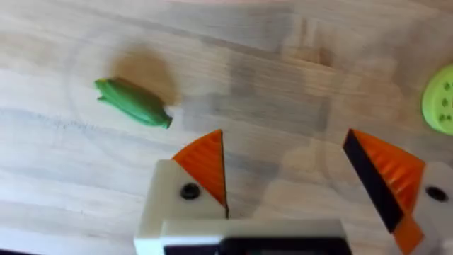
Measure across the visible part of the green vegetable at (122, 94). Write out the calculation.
True size ≈ 9.5 cm
Endpoints: (95, 80), (171, 121)
Size in the image = √((171 - 95)² + (121 - 80)²) = 86 px
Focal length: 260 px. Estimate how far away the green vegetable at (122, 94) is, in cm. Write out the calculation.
Distance = focal length × true size / size in the image = 260 × 9.5 / 86 = 28.7 cm
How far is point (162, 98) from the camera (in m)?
0.318
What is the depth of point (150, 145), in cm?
33.4
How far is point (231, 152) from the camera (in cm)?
34.2
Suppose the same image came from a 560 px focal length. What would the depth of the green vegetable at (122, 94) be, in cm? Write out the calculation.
Distance = focal length × true size / size in the image = 560 × 9.5 / 86 = 61.9 cm
